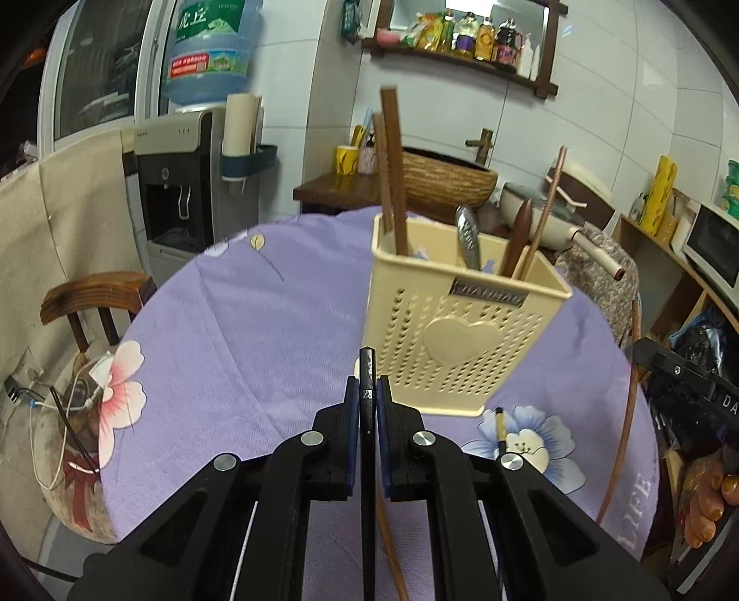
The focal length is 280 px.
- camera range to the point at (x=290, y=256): 42.5 centimeters
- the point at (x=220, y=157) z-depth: 58.9 centimeters
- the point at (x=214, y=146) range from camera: 55.7 centimeters
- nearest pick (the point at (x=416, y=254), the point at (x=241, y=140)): the point at (x=416, y=254)
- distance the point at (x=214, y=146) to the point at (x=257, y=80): 31.1 centimeters
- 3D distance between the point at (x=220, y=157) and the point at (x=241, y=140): 8.3 centimeters
